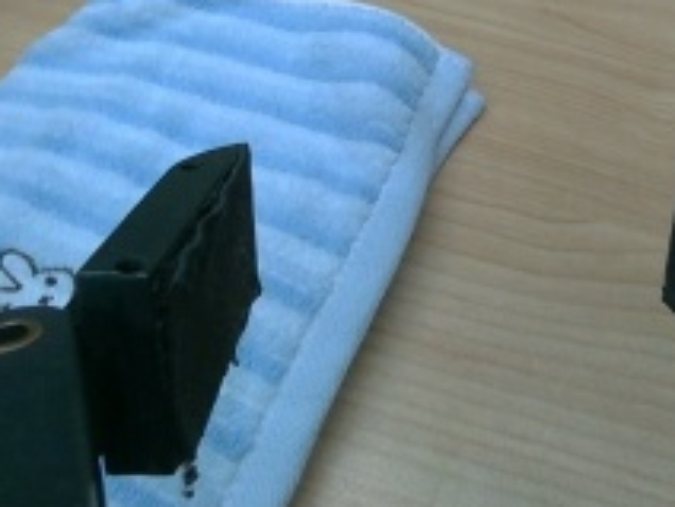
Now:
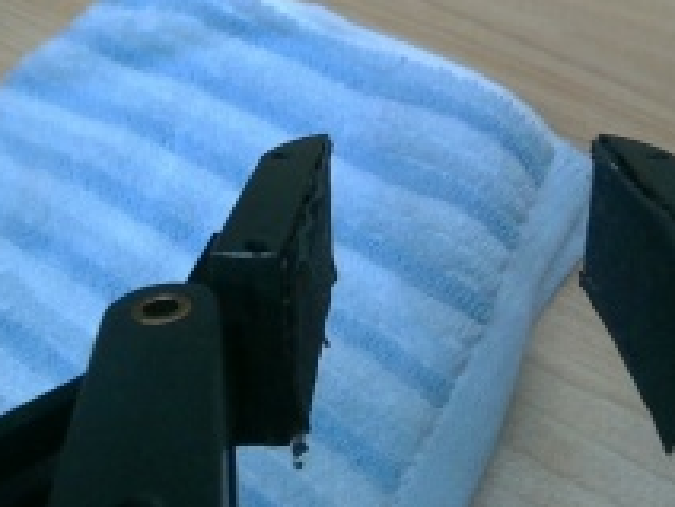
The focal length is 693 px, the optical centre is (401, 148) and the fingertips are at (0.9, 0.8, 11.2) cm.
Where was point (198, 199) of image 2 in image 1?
[185, 108]
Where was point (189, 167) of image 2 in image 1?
[175, 92]
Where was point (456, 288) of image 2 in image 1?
[379, 131]
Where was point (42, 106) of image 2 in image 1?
[55, 73]
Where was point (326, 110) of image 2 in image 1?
[273, 46]
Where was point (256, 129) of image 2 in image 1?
[223, 63]
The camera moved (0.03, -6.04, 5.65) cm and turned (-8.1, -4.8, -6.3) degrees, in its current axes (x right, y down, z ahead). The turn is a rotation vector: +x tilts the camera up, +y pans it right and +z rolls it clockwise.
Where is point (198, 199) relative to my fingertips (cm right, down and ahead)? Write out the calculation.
Same point in image 1: (185, 108)
Lens distortion: small
Without the rotation = (185, 108) rotated by (8.1, 4.8, 6.3) degrees = (254, -10)
Shift in y = -10 - 199 = -209 px
Pixels from centre = -10 - 148 = -158 px
Depth = (focal length * move down - pixels from centre * move ahead) / shift = (693 * (-6.04) - (-158) * 5.65) / (-209) = (-4185.72 - (-892.7)) / (-209) = -3293.02 / (-209) = 15.8 cm
Right of the camera = (x - centre x) * depth / focal length = (198 - 401) * 15.8 / 693 = -4.6 cm
Down from the camera = (y - centre y) * depth / focal length = (199 - 148) * 15.8 / 693 = 1.2 cm
Offset = (right, down, depth) - fingertips = (-4.6, 1.2, 15.8) - (0.9, 0.8, 11.2) = (-5.5, 0.4, 4.6) cm
Between the fingers? no
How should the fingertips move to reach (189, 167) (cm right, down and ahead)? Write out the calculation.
Same point in image 1: (175, 92)
Lens distortion: small
Without the rotation = (175, 92) rotated by (8.1, 4.8, 6.3) degrees = (246, -27)
Shift in y = -27 - 167 = -194 px
Pixels from centre = -27 - 148 = -175 px
Depth = (focal length * move down - pixels from centre * move ahead) / shift = (693 * (-6.04) - (-175) * 5.65) / (-194) = (-4185.72 - (-988.75)) / (-194) = -3196.97 / (-194) = 16.5 cm
Right of the camera = (x - centre x) * depth / focal length = (189 - 401) * 16.5 / 693 = -5.0 cm
Down from the camera = (y - centre y) * depth / focal length = (167 - 148) * 16.5 / 693 = 0.5 cm
Offset = (right, down, depth) - fingertips = (-5.0, 0.5, 16.5) - (0.9, 0.8, 11.2) = (-5.9, -0.3, 5.3) cm
Between the fingers? no
